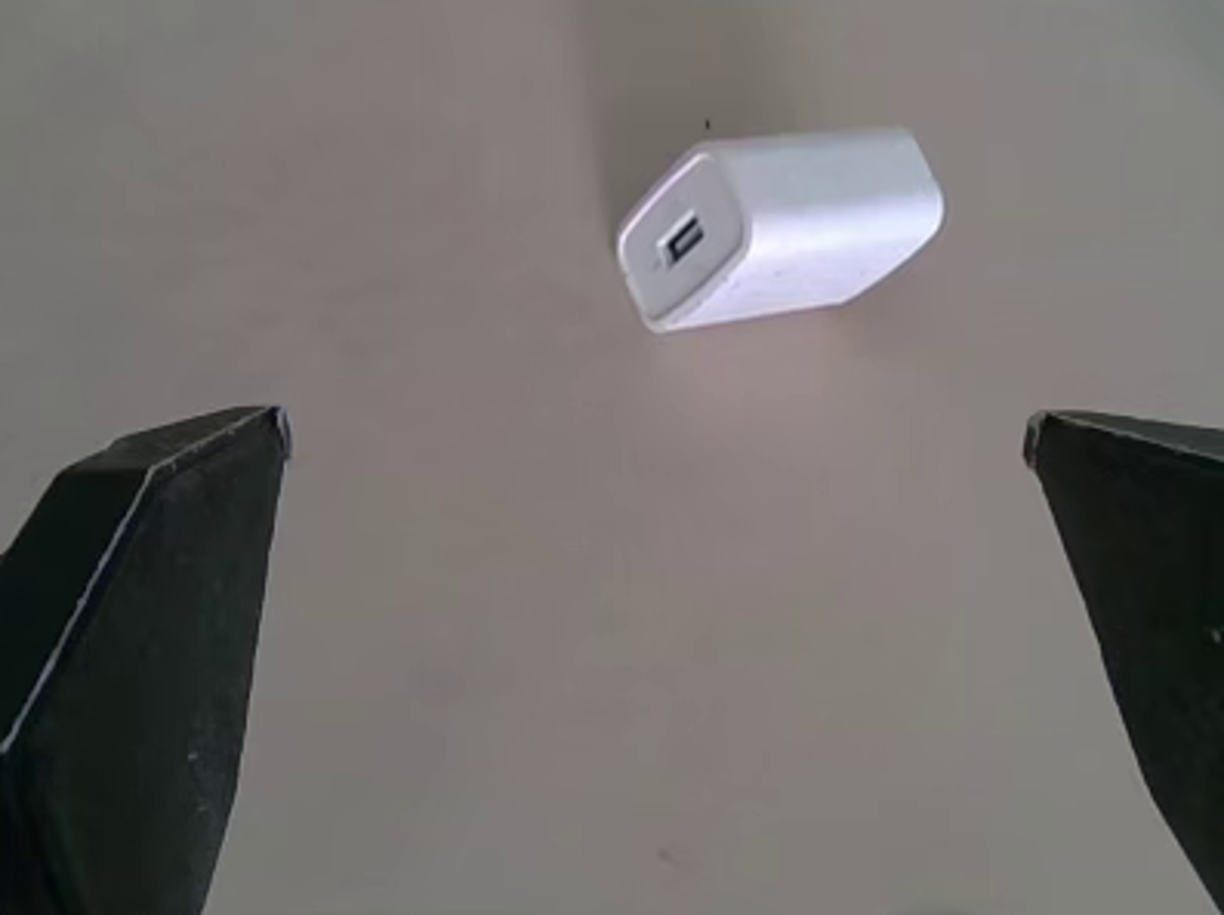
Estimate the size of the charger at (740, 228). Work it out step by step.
True span ≈ 6.1 cm
Endpoints: (618, 249), (941, 196)
Span in pixels = √((941 - 618)² + (249 - 196)²) = 327 px
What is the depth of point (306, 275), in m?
0.210
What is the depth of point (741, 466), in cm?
23.8
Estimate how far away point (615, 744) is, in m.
0.198
